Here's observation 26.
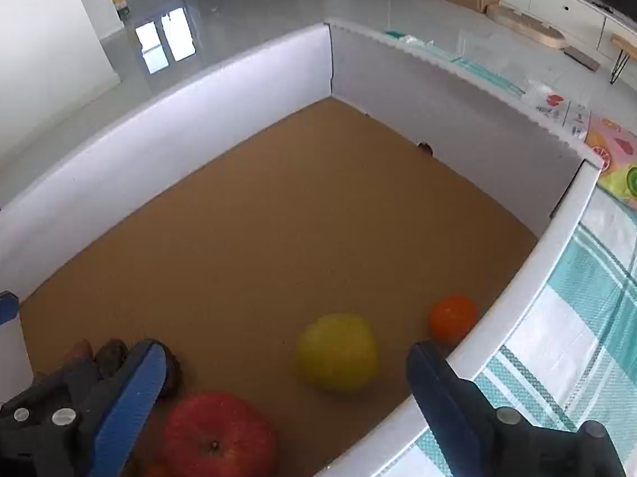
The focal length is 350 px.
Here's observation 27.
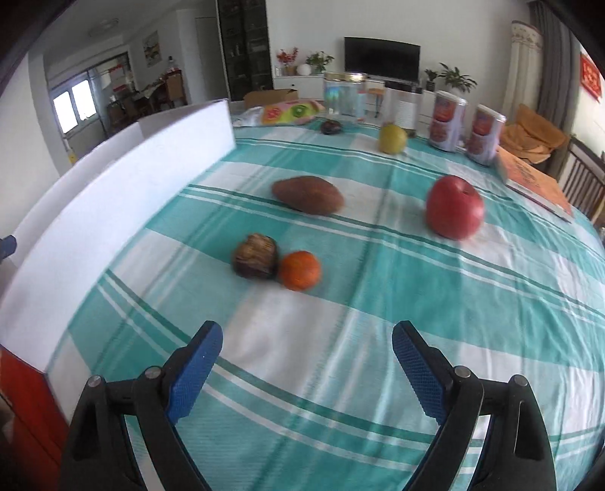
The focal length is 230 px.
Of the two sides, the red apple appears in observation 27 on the right.
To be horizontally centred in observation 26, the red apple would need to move right.
